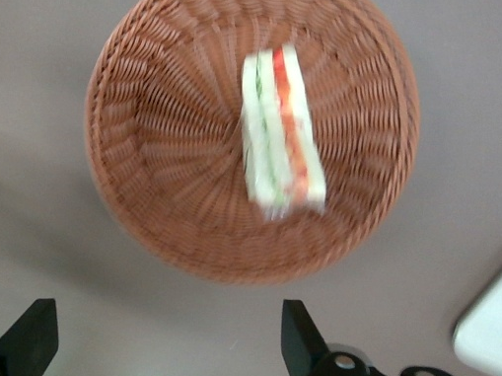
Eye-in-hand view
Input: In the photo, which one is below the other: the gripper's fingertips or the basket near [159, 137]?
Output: The gripper's fingertips
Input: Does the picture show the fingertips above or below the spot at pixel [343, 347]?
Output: Above
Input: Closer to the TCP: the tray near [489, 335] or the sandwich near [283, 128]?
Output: The sandwich
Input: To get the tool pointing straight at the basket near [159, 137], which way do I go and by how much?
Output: 2.9 cm left, then 5.9 cm up
